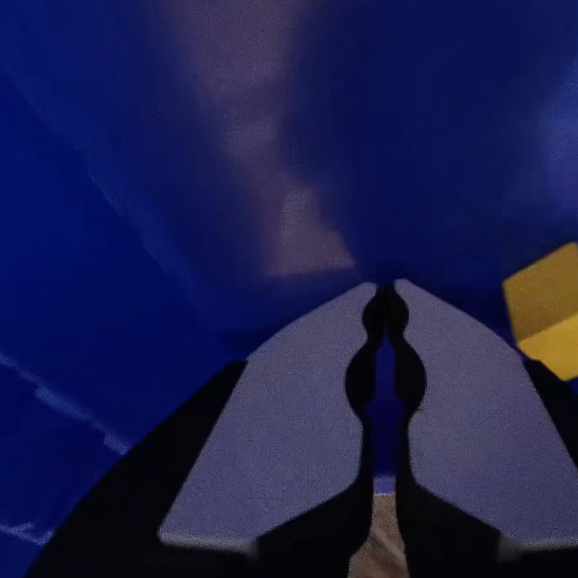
Behind the spot at pixel <453, 517>, at a greater camera distance, sits the yellow cube seen at <566, 309>, by 4.5 centimetres.
The difference in camera distance, the spot at pixel <232, 309> minus the blue box seen at <135, 65>, is 5.2 centimetres.
Along the camera's viewing axis, the spot at pixel <174, 116> is 12.0 centimetres out.
The estimated depth of the spot at pixel <3, 41> from the camera is 11.7 centimetres.
The spot at pixel <577, 398> lies at roughly 7.5 centimetres from the camera.
Compared with the spot at pixel <537, 521>, the spot at pixel <175, 145> is farther from the lens by 6.9 centimetres.
Measured in 3D, the distance from the blue box seen at <135, 65> to the spot at pixel <232, 309> is 7.7 centimetres.
